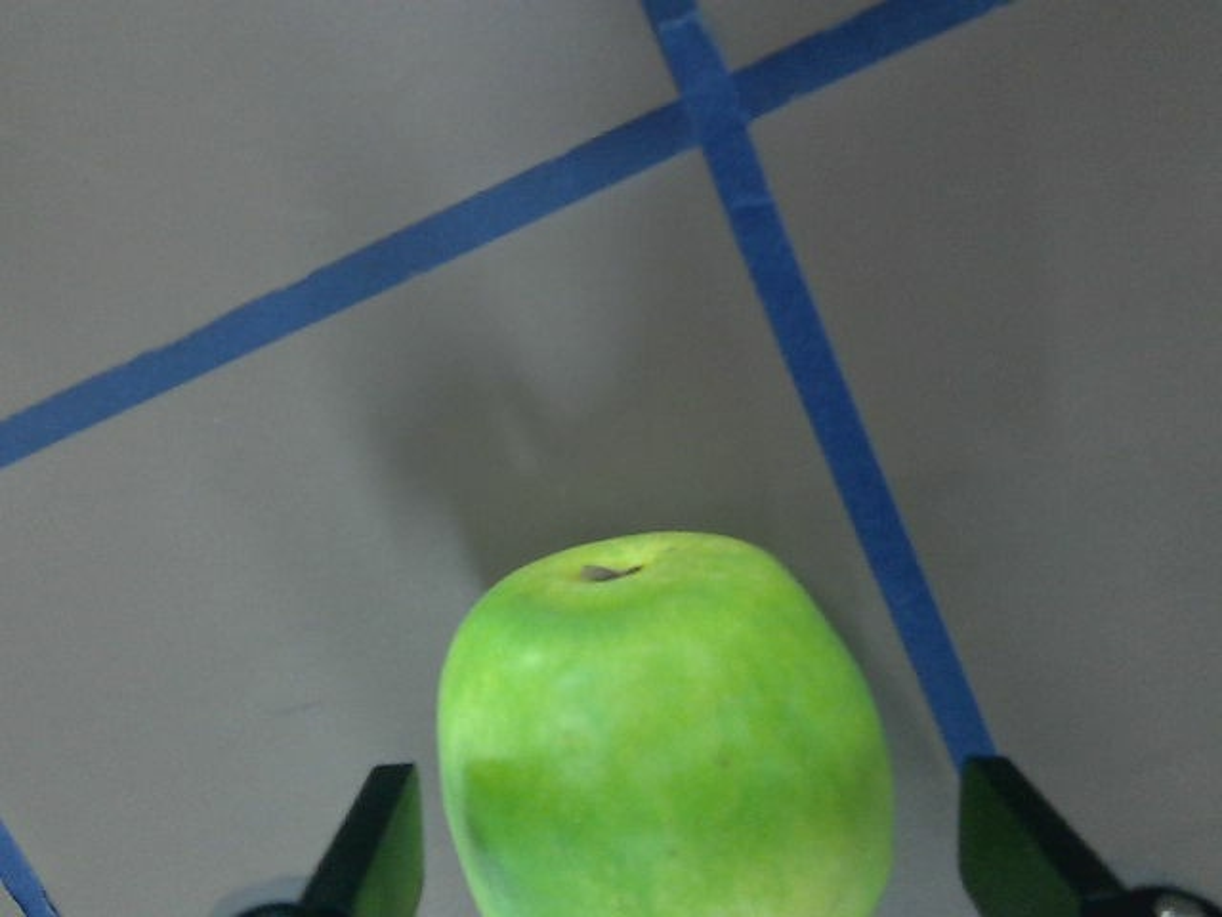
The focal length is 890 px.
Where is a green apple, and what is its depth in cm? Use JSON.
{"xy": [663, 749], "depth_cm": 14.0}
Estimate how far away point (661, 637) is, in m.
0.149
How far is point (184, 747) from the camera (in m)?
0.218
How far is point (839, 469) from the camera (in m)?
0.190
